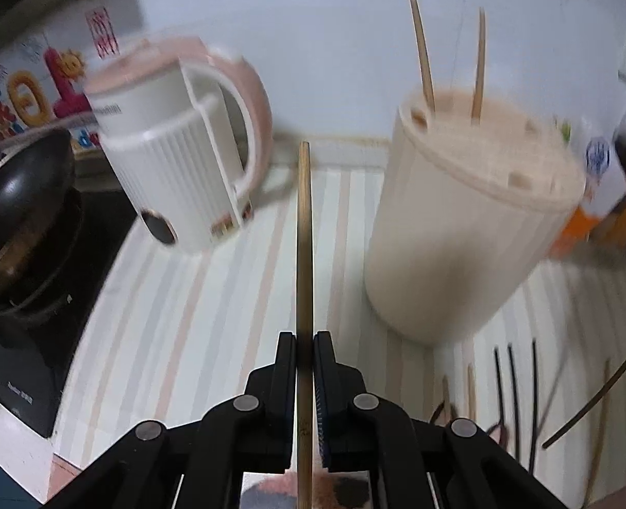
[request] distance from camera to the light wooden chopstick near (304,238)?
Options: 8.7 in | 5.3 in | 3.2 in
[reply] 5.3 in
[request] Depth estimate for the cream chopstick holder near (469,228), please.
Options: 13.6 in | 28.3 in | 58.8 in | 6.6 in
[reply] 6.6 in
[request] Which is at a greater distance from the camera, the spot at (305,407) or the spot at (431,241)?
Options: the spot at (431,241) | the spot at (305,407)
[reply] the spot at (431,241)
[request] Can you measure the cream chopstick holder near (469,228) to the light wooden chopstick near (304,238)?
Options: 4.0 in | 2.0 in
[reply] 4.0 in
[request] As seen in the photo, which lies farther from the camera: the spot at (336,270) or the spot at (339,174)?
Options: the spot at (339,174) | the spot at (336,270)
[reply] the spot at (339,174)
